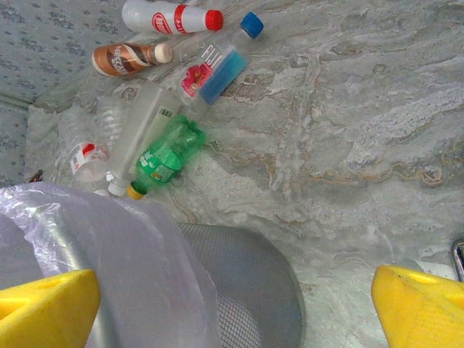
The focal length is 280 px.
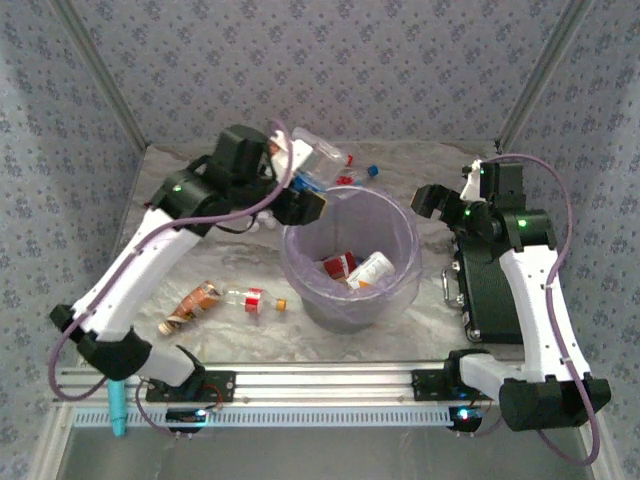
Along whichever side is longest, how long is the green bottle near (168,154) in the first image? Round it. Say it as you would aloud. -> fourteen centimetres
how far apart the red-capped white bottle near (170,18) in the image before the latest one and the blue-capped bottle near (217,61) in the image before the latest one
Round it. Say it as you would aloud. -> fifteen centimetres
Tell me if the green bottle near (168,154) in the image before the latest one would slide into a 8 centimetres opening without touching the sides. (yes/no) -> yes
